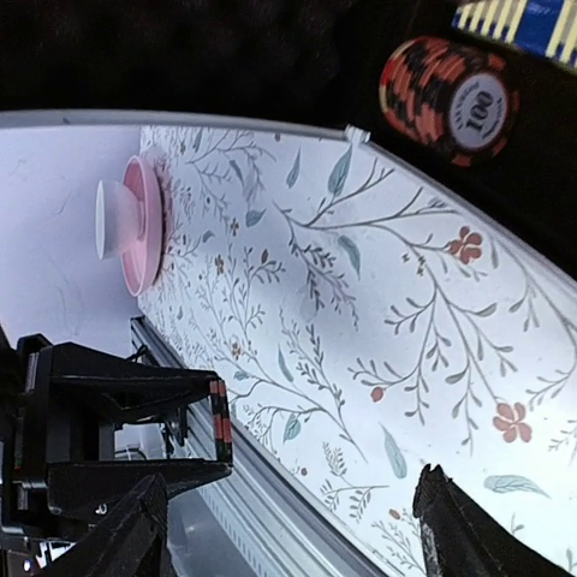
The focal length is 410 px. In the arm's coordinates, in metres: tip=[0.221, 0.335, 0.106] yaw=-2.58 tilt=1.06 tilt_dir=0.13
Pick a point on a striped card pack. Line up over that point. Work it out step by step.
Striped card pack: pixel (555, 29)
Where the gripper would land: (499, 403)
Offset right in the image ~ 0.041 m
Offset up in the image ~ 0.125 m
Image right, in the arm's axes = (cos(yaw), sin(yaw)) = (cos(-2.58), sin(-2.58)) = (-0.846, -0.533)
Image up, in the arm's axes = (-sin(yaw), cos(yaw)) = (0.533, -0.846)
Move = offset right * image right + offset up * image up = 0.041 * (-0.846, -0.533) + 0.125 * (0.533, -0.846) = (0.032, -0.128) m
Goal = tip + move = (0.221, 0.335) + (0.032, -0.128) = (0.253, 0.207) m
Length of the move = sqrt(0.032**2 + (-0.128)**2) = 0.132 m
Lined up to begin with (within 0.02 m)? 0.132 >= 0.02, so no
